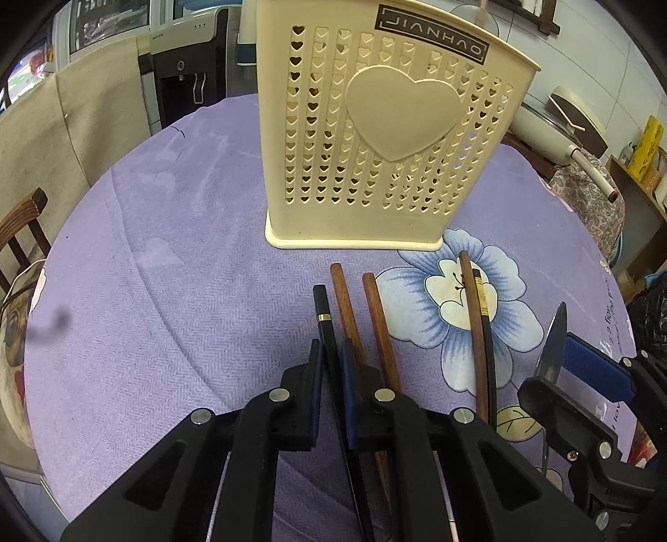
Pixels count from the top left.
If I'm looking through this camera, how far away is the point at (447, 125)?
Roughly 4.0 in.
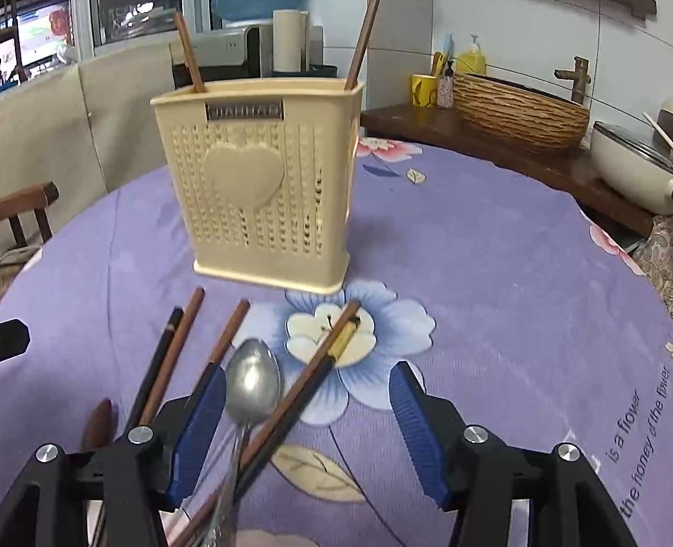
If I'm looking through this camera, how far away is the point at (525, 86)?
Roughly 31.9 in.
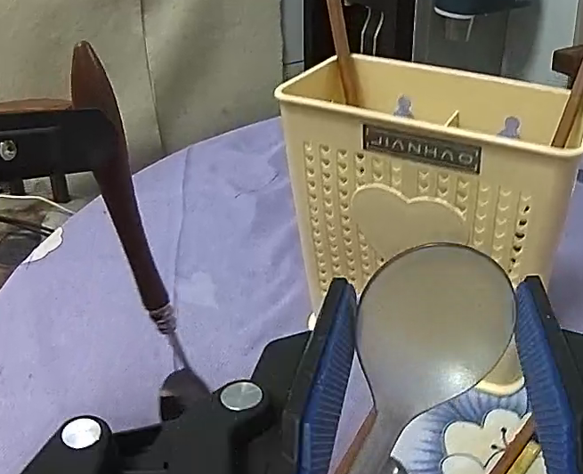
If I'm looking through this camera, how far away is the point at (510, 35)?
Roughly 37.6 in.
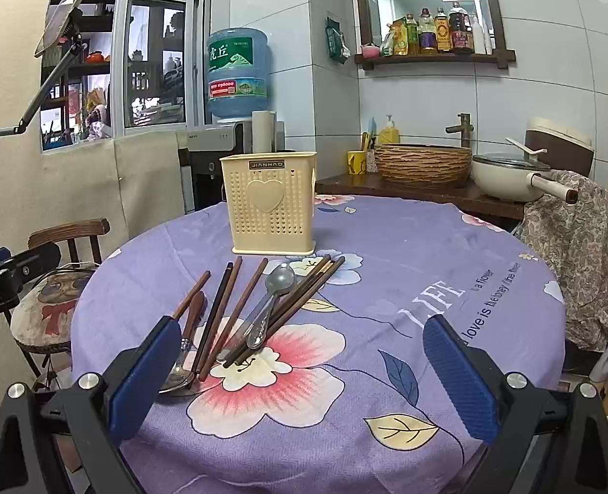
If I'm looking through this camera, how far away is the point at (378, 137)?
Roughly 51.4 in.
